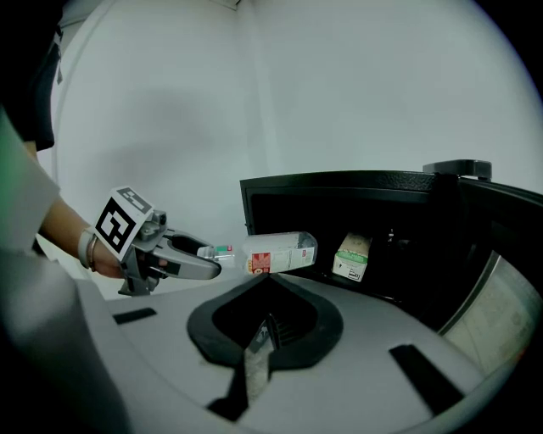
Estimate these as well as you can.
### Point to the small green-and-white carton. Answer "unknown" if you can't see it.
(349, 258)

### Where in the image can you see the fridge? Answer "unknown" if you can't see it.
unknown

